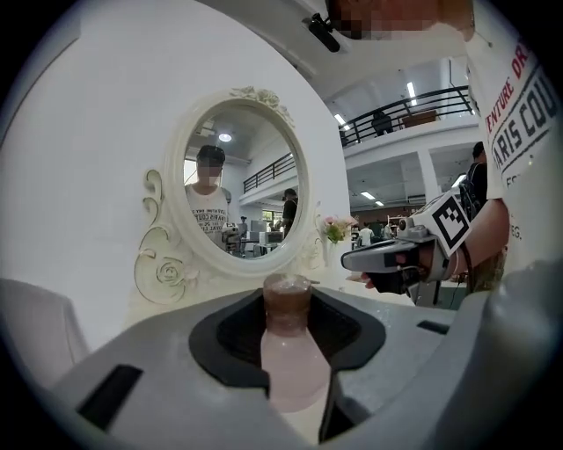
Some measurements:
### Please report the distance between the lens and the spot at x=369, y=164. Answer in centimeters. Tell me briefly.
From where the picture was taken, the spot at x=369, y=164 is about 250.3 cm away.

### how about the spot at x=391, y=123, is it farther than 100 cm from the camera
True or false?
true

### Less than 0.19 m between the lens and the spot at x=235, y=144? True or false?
false

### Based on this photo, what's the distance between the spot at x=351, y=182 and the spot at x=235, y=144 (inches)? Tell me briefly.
The estimated distance from the spot at x=235, y=144 to the spot at x=351, y=182 is 170.9 in.

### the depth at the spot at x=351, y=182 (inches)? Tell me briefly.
In this image, the depth of the spot at x=351, y=182 is roughly 152.6 in.

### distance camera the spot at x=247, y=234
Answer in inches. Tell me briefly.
Relative to the camera, the spot at x=247, y=234 sits at a depth of 16.0 in.

